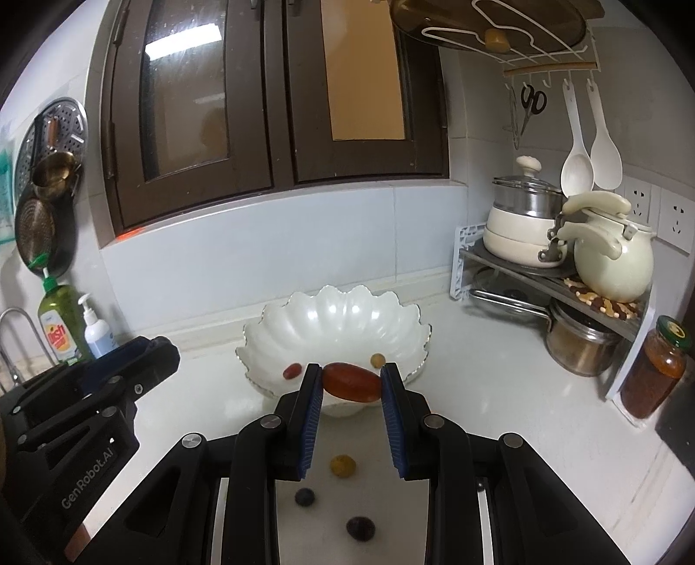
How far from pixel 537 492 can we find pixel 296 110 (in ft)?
1.876

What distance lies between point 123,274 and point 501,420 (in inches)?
26.51

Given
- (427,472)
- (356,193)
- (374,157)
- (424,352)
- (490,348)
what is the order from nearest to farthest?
(427,472), (424,352), (490,348), (356,193), (374,157)

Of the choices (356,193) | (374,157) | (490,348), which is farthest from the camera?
(374,157)

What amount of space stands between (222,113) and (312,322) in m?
0.450

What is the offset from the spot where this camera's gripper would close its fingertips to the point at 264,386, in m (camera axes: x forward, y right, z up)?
(0.184, -0.111, -0.074)

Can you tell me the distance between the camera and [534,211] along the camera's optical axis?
0.350m

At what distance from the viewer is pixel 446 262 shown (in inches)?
23.16

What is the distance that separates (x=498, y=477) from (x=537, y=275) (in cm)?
41.5

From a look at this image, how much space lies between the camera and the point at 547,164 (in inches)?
13.93

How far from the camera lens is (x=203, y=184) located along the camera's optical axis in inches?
16.62

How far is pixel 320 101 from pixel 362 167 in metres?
0.166

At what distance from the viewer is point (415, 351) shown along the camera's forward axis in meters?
0.364

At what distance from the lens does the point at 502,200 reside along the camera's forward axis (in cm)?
39.4

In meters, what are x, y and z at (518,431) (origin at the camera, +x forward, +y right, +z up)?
(0.263, 0.214, -0.171)

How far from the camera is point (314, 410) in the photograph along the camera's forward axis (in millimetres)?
95

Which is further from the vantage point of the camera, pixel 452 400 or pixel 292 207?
pixel 292 207

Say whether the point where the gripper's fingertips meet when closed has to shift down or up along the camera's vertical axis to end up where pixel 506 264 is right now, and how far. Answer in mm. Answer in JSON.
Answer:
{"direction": "up", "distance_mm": 94}

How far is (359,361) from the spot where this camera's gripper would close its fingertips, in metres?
0.288

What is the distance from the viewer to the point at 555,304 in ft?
1.154

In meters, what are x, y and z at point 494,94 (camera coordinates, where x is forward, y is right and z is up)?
(0.413, 0.329, 0.468)

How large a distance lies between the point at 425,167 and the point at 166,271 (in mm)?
583

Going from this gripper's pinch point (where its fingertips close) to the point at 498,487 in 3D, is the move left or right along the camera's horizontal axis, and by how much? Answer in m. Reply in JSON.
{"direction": "right", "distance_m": 0.040}

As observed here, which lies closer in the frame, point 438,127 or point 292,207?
point 292,207

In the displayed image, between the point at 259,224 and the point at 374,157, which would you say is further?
the point at 374,157

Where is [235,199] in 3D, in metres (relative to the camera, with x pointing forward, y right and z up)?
(0.454, -0.222, 0.189)

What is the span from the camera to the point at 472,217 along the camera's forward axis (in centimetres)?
55.8
